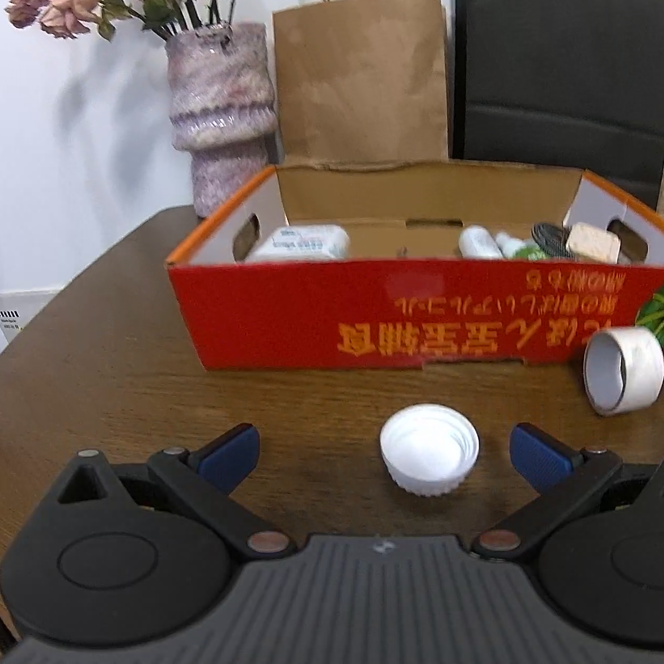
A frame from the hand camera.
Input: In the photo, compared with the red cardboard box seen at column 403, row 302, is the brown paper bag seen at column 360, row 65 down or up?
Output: Up
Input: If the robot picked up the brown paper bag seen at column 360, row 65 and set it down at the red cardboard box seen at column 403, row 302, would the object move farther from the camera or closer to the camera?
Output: Closer
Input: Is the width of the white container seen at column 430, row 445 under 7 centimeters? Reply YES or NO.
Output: YES
